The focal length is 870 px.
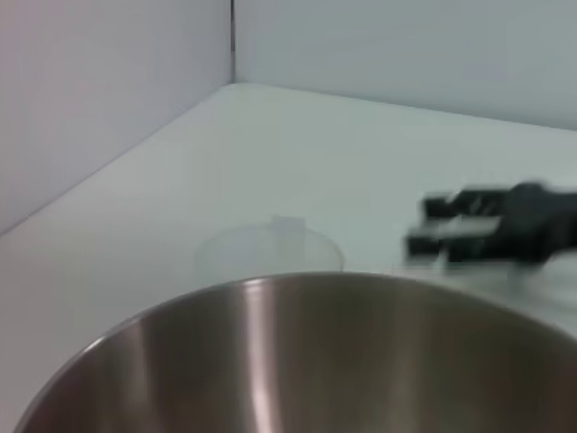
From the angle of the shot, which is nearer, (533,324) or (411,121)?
(533,324)

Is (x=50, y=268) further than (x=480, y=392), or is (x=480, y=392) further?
(x=50, y=268)

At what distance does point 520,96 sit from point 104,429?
576mm

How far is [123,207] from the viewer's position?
626mm

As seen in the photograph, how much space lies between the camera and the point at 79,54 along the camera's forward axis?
0.627 metres

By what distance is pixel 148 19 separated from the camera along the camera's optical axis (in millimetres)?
708

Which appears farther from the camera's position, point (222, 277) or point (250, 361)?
point (222, 277)

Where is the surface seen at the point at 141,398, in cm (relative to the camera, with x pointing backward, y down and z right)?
(-33.8, 7.1, -5.7)

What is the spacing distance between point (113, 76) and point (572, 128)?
0.407 m

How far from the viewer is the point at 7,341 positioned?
18.89 inches

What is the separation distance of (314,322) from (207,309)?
1.94 inches

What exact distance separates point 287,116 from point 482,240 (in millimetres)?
341

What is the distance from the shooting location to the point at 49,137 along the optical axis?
0.610 metres

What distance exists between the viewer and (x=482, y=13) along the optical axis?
0.770 metres

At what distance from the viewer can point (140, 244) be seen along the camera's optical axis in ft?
1.902

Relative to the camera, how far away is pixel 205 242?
0.584m

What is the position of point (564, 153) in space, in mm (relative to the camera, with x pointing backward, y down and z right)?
(-734, -54, 234)

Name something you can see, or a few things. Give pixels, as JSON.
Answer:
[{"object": "transparent grain cup", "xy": [271, 249]}]
